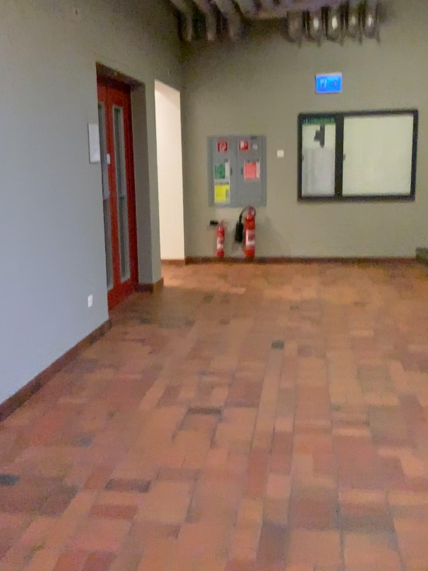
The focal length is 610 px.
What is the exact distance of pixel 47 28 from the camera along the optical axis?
3.87 metres

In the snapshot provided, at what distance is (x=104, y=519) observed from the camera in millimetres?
2541

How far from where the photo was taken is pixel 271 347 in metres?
4.81

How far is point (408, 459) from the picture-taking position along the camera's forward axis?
298 cm

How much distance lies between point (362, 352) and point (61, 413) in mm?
2268

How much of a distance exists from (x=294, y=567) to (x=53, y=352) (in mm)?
2474

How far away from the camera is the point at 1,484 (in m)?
2.84

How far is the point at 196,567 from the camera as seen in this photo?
87.6 inches

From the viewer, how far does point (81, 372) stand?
4251 millimetres

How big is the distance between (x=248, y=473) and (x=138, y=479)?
1.64 feet

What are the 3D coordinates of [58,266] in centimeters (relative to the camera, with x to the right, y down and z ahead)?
(-106, -13, 421)

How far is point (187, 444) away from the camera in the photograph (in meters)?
3.19

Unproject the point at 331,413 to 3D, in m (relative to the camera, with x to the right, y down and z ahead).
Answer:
(0.68, 0.73, 3.54)

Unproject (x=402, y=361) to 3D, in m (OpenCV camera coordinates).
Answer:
(1.37, 0.55, 4.43)

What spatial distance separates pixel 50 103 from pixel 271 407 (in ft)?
7.80

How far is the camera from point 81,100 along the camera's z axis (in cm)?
452

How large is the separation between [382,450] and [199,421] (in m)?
1.01
